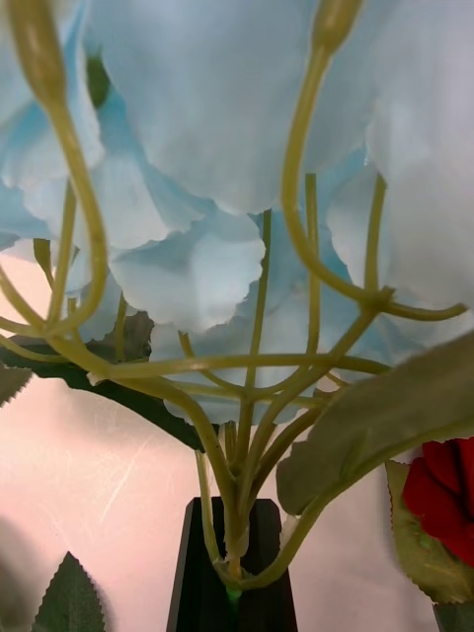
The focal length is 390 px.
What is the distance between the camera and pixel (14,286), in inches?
6.2
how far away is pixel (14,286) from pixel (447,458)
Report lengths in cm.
18.9
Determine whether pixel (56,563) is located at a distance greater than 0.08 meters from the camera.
yep
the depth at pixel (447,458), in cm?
15.5
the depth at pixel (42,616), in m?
0.167
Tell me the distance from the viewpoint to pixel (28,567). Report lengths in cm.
17.0
